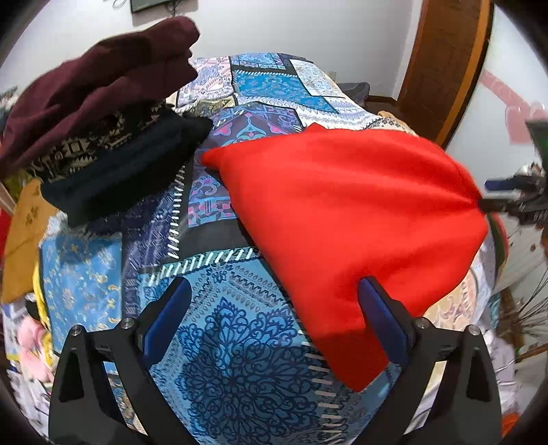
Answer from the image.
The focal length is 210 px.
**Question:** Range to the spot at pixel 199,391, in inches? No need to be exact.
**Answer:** 4 inches

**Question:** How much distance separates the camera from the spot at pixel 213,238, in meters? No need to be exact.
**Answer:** 0.21 meters

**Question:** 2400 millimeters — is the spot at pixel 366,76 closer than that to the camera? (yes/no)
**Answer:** yes

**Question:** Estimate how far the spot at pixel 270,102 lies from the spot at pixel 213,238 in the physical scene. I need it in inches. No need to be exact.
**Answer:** 12 inches

